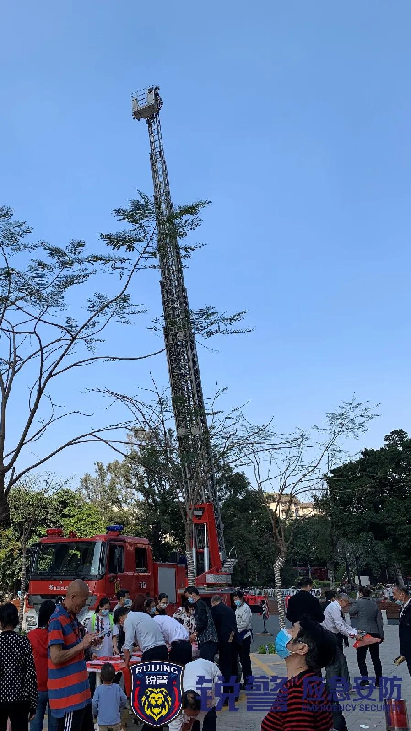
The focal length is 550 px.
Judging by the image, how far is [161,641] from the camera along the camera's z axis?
6.44 meters

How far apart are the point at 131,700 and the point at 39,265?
6.66m

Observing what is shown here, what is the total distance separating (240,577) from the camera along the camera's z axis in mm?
40375

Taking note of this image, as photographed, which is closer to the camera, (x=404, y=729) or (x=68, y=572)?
(x=404, y=729)

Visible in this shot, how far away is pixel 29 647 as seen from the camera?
4656 mm

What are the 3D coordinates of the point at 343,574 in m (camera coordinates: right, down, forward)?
(11.54, 17.57, 46.47)

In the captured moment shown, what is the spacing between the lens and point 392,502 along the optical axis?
42.8m

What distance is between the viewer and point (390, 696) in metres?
6.75

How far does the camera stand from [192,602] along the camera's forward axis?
8.45 metres

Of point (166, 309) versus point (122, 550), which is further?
point (166, 309)

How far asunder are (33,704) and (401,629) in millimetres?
5085

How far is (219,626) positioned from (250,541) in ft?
107

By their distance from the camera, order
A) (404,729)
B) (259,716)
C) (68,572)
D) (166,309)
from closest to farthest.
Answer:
(404,729)
(259,716)
(68,572)
(166,309)

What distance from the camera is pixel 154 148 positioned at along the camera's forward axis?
93.0 feet

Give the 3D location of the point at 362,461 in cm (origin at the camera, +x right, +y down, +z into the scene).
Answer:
(1304, 795, 4594)

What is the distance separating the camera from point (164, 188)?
1049 inches

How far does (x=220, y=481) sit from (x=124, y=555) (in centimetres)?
1873

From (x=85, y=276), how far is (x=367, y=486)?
54.2 feet

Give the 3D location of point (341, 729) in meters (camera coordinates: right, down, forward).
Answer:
(1.41, 3.80, 5.77)

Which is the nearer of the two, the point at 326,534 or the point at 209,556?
the point at 209,556

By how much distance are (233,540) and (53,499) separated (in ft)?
45.6

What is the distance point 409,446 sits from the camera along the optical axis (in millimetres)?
45094

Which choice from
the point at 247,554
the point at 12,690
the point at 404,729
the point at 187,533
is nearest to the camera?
the point at 12,690
